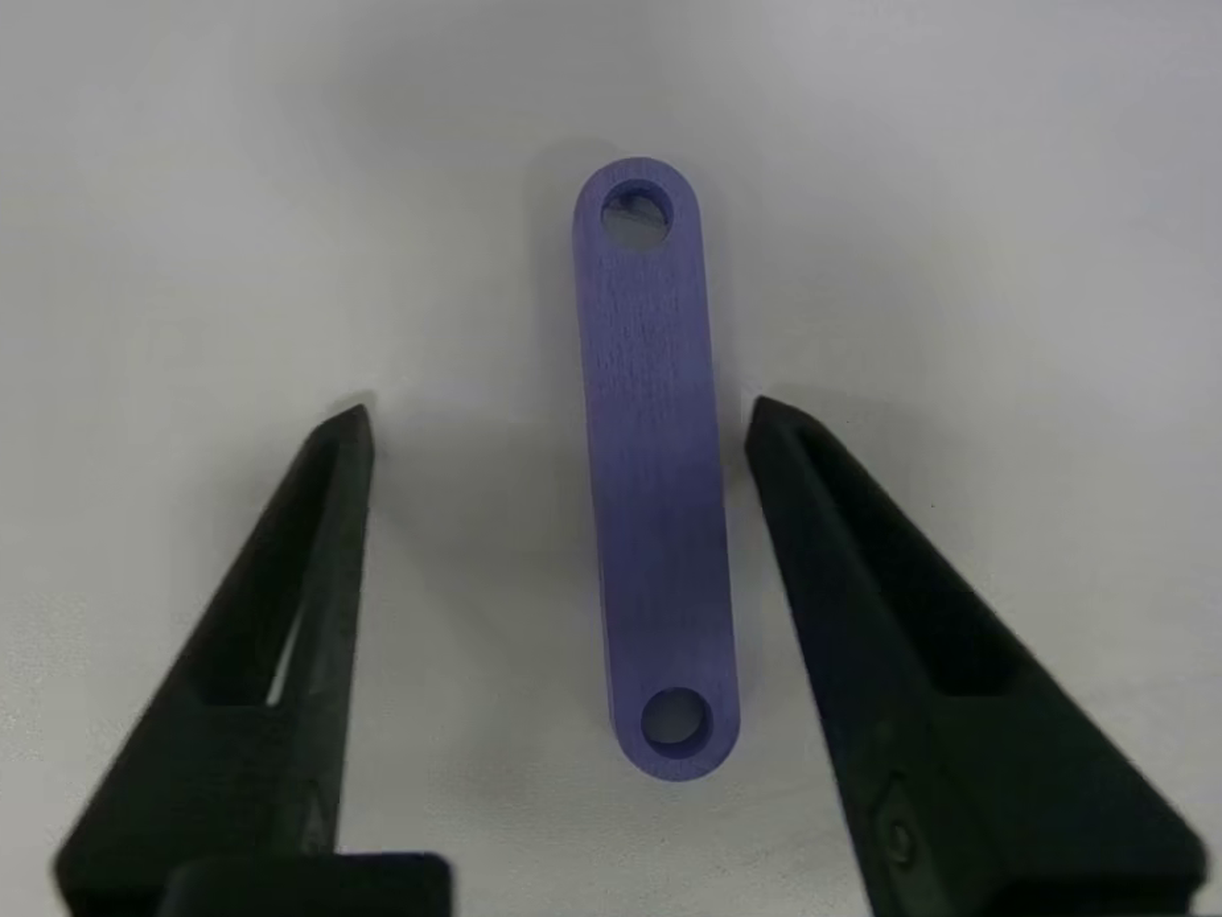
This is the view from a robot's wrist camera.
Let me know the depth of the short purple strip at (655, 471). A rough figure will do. 11 centimetres
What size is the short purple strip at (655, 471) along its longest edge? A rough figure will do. 8 centimetres
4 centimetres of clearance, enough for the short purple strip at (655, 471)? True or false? true
